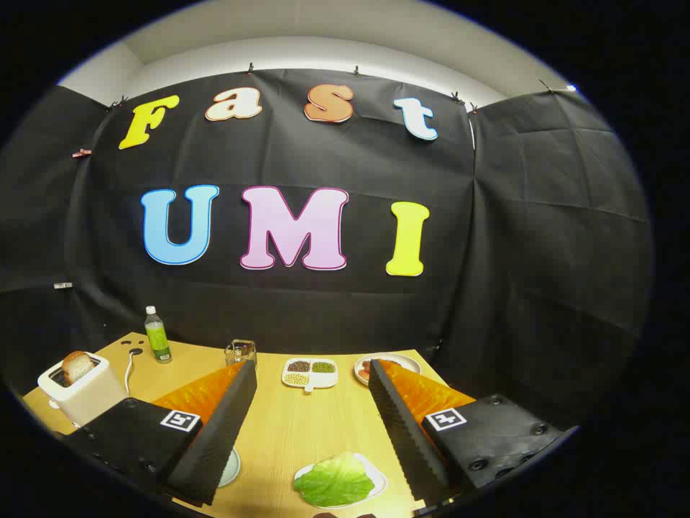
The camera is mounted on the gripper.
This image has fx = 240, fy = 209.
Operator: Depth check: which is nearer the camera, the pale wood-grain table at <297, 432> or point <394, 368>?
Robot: point <394, 368>
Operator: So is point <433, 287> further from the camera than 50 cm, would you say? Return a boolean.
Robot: true
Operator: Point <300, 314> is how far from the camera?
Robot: 78.5 cm
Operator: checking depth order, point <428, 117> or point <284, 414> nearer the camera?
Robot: point <284, 414>
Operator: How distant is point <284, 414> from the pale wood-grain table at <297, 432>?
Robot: 7.4 cm
